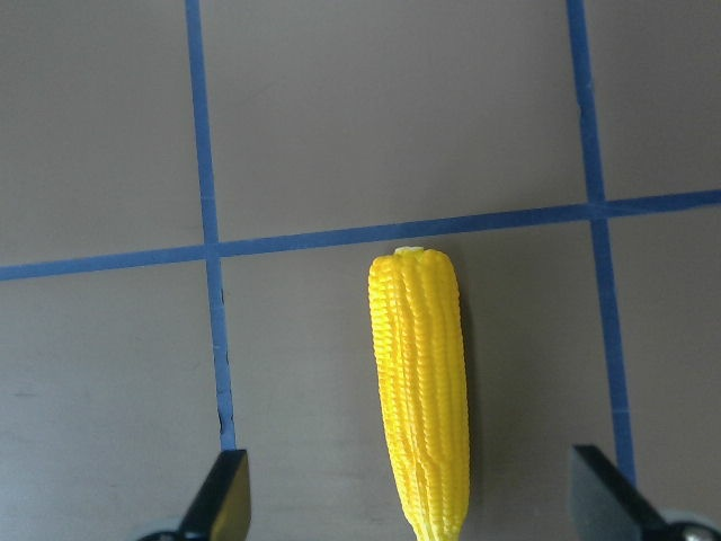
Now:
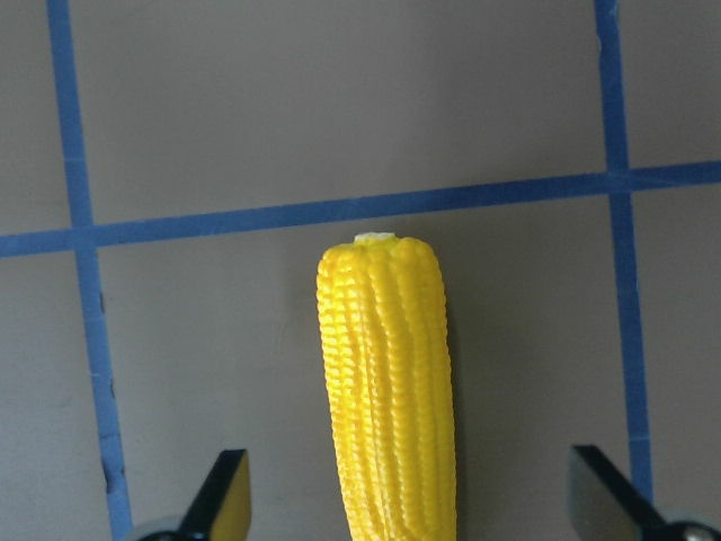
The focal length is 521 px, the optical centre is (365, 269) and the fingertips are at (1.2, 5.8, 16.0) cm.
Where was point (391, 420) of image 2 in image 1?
[417, 375]
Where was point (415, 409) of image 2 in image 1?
[433, 367]
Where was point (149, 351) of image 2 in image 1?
[253, 331]
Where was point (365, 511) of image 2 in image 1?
[400, 443]
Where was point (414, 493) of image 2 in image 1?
[434, 430]
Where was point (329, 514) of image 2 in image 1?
[378, 458]
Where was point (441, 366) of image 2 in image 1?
[454, 340]
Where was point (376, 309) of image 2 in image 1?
[406, 296]
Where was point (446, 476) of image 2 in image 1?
[459, 420]
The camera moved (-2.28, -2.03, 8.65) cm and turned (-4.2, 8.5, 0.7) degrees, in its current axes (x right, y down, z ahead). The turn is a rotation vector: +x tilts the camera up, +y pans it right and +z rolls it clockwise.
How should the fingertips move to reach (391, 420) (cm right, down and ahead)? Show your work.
Match in image 1: (417, 375)
Lens distortion: small
With the camera's turn undone = (417, 375) rotated by (4.2, -8.5, -0.7) degrees = (340, 335)
Disparity in y = 335 − 420 = -85 px
Pixels from centre = 335 − 269 = 66 px
Depth = (focal length × move down − pixels from centre × move ahead) / disparity = (521 × (-2.03) − 66 × 8.65) / (-85) = (-1057.63 − 570.9) / (-85) = -1628.53 / (-85) = 19.2 cm
Right of the camera = (x − centre x) × depth / focal length = (391 − 365) × 19.2 / 521 = 1.0 cm
Down from the camera = (y − centre y) × depth / focal length = (420 − 269) × 19.2 / 521 = 5.6 cm
From the fingertips = (right, down, depth) − fingertips = (1.0, 5.6, 19.2) − (1.2, 5.8, 16.0) = (-0.2, -0.2, 3.2) cm
Is that point where the fingertips would close? no
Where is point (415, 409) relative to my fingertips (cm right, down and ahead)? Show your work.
Match in image 1: (433, 367)
Lens distortion: small
With the camera's turn undone = (433, 367) rotated by (4.2, -8.5, -0.7) degrees = (356, 327)
Disparity in y = 327 − 409 = -82 px
Pixels from centre = 327 − 269 = 58 px
Depth = (focal length × move down − pixels from centre × move ahead) / disparity = (521 × (-2.03) − 58 × 8.65) / (-82) = (-1057.63 − 501.7) / (-82) = -1559.33 / (-82) = 19.0 cm
Right of the camera = (x − centre x) × depth / focal length = (415 − 365) × 19.0 / 521 = 1.8 cm
Down from the camera = (y − centre y) × depth / focal length = (409 − 269) × 19.0 / 521 = 5.1 cm
From the fingertips = (right, down, depth) − fingertips = (1.8, 5.1, 19.0) − (1.2, 5.8, 16.0) = (0.6, -0.7, 3.0) cm
Is that point where the fingertips would close? no
